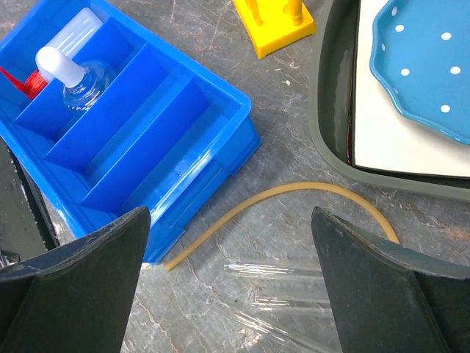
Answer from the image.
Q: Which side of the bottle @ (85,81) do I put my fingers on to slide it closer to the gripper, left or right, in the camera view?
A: left
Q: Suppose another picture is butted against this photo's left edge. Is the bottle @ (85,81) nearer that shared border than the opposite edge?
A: yes
